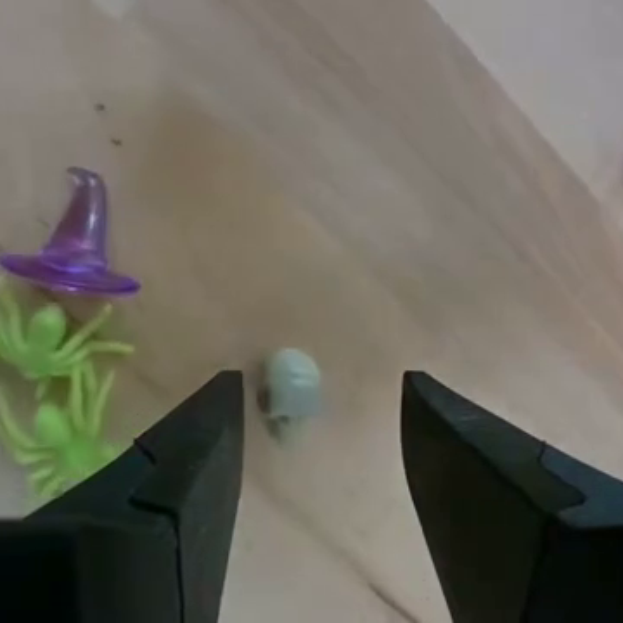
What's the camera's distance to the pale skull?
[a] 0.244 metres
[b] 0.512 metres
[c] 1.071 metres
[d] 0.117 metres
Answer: [d] 0.117 metres
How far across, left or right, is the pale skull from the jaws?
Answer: 0.009 metres left.
